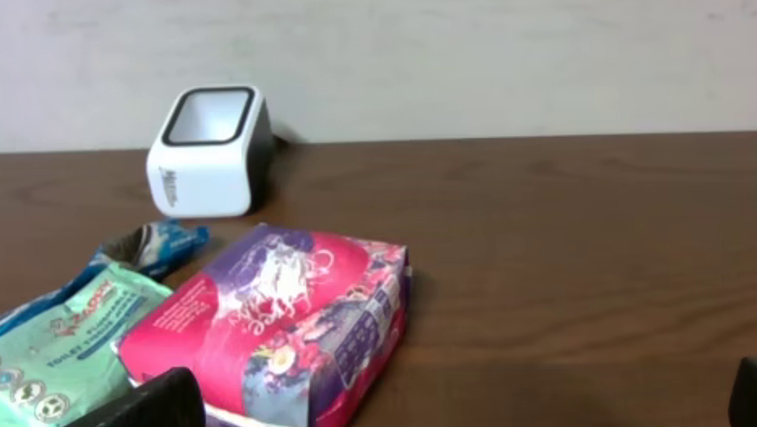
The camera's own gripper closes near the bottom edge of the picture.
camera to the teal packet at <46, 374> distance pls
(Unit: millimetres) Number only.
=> 274
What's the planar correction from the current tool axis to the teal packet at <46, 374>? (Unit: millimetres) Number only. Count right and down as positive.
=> (-218, 116)
